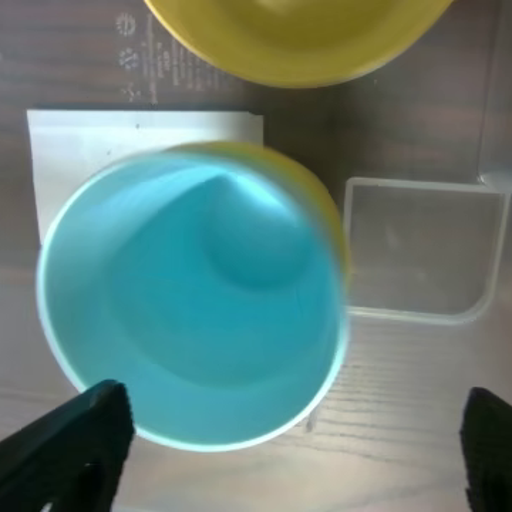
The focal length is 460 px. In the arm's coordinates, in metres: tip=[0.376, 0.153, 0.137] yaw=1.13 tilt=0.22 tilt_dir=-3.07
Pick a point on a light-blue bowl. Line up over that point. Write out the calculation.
Light-blue bowl: pixel (252, 353)
Going straight down, the gripper lands at: (323, 256)
Gap right in the picture ≈ -0.024 m
Gap up in the picture ≈ -0.022 m
Picture right, in the arm's axes = (cos(yaw), sin(yaw)) = (cos(1.13), sin(1.13)) = (0.427, 0.904)
Picture up, in the arm's axes = (-sin(yaw), cos(yaw)) = (-0.904, 0.427)
Move = gap right * picture right + gap up * picture up = -0.024 * (0.427, 0.904) + (-0.022) * (-0.904, 0.427) = (0.010, -0.031) m
New position = tip + move = (0.376, 0.153) + (0.010, -0.031) = (0.386, 0.122) m
Length of the move = sqrt(0.010^2 + (-0.031)^2) = 0.033 m
Lined up to begin with (within 0.02 m)? 0.033 >= 0.02, so no
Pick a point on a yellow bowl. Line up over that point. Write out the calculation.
Yellow bowl: pixel (289, 43)
Going straight down, the gripper lands at: (323, 256)
Gap right in the picture ≈ -0.015 m
Gap up in the picture ≈ 0.096 m
Picture right, in the arm's axes = (cos(yaw), sin(yaw)) = (cos(1.13), sin(1.13)) = (0.427, 0.904)
Picture up, in the arm's axes = (-sin(yaw), cos(yaw)) = (-0.904, 0.427)
Move = gap right * picture right + gap up * picture up = -0.015 * (0.427, 0.904) + 0.096 * (-0.904, 0.427) = (-0.093, 0.027) m
New position = tip + move = (0.376, 0.153) + (-0.093, 0.027) = (0.283, 0.180) m
Length of the move = sqrt((-0.093)^2 + 0.027^2) = 0.097 m
Lined up to begin with (within 0.02 m)? 0.097 >= 0.02, so no
